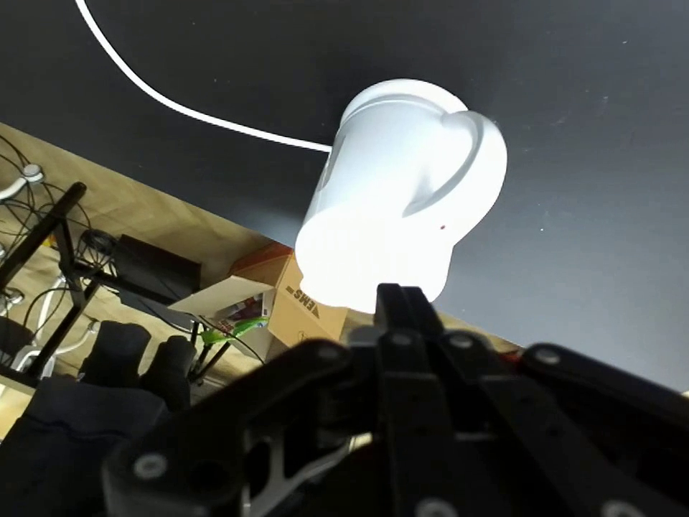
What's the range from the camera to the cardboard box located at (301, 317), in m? 1.607m
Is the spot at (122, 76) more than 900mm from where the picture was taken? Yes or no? No
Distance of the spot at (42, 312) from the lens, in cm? 258.4cm
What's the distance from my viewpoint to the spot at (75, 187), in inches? 80.6in
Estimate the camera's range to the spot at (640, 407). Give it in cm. 10.8cm
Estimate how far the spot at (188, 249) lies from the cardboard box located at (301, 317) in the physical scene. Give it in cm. 83.1cm
